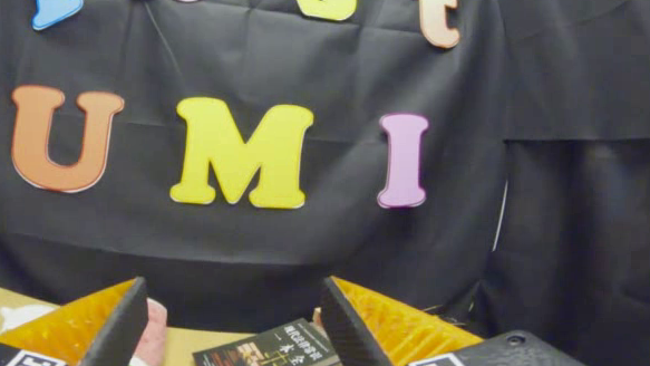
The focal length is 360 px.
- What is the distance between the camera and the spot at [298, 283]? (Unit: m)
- 0.966 m
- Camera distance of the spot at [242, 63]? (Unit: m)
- 0.926 m
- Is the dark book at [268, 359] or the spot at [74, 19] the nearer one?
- the dark book at [268, 359]
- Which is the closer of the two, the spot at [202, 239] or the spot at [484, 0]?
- the spot at [202, 239]
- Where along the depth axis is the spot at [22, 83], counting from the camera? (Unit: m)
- 0.723 m
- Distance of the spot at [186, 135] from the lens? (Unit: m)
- 0.888 m
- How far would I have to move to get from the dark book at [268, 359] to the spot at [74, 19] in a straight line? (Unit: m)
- 1.147 m
